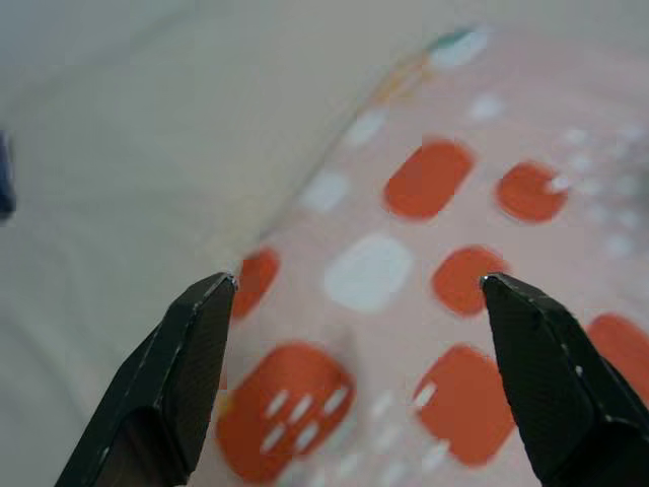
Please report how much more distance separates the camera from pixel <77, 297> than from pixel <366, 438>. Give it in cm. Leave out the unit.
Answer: 27.0
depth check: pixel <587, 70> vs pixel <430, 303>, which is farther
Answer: pixel <587, 70>
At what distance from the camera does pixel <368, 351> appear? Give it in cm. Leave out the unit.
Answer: 24.6
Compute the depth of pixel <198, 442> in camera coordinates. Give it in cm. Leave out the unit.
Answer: 8.0
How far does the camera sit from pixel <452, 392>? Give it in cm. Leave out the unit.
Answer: 22.9
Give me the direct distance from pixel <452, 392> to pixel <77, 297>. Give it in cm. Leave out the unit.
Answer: 46.5
